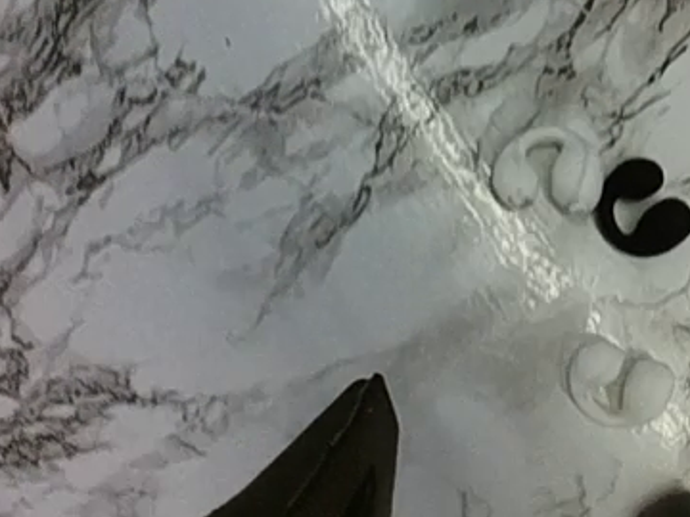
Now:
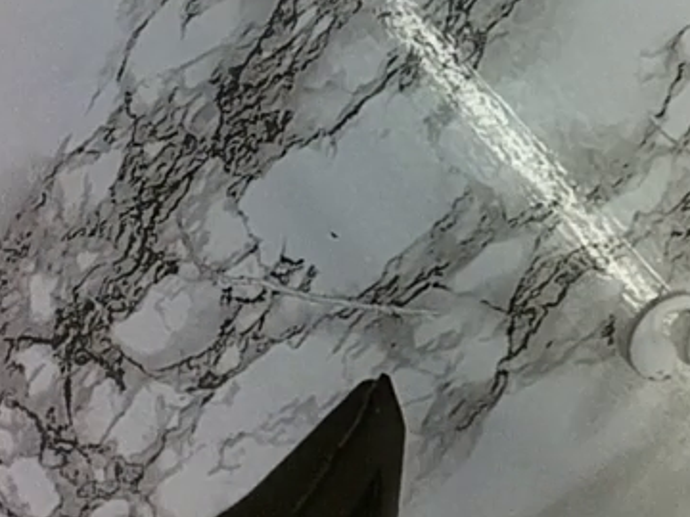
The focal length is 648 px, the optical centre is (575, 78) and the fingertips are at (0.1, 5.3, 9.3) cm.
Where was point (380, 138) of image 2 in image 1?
out of view
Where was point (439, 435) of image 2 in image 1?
[298, 250]
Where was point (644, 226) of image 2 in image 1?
[518, 60]
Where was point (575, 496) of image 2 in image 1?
[430, 335]
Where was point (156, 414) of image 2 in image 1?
[32, 217]
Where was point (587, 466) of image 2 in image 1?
[444, 301]
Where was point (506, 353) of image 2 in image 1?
[372, 168]
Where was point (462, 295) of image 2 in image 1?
[337, 107]
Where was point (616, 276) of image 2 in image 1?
[486, 104]
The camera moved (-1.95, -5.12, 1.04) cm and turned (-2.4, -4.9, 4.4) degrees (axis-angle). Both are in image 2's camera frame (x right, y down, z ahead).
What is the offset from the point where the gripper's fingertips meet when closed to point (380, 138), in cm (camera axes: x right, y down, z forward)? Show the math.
Match in image 1: out of view, so can't triangulate
Estimated depth ~ 16.5 cm
Right of the camera ~ -5.1 cm
Down from the camera ~ 1.6 cm
Offset = (right, down, depth) - fingertips = (-5.1, 1.6, 16.5) - (0.1, 5.3, 9.3) = (-5.2, -3.7, 7.2) cm
Between the fingers? no
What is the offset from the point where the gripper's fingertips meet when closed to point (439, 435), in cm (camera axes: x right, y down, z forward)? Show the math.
Match in image 1: (298, 250)
Lens distortion: too large to triangulate
Estimated depth ~ 15.0 cm
Right of the camera ~ -3.6 cm
Down from the camera ~ 9.4 cm
Offset = (right, down, depth) - fingertips = (-3.6, 9.4, 15.0) - (0.1, 5.3, 9.3) = (-3.7, 4.1, 5.7) cm
Between the fingers? no
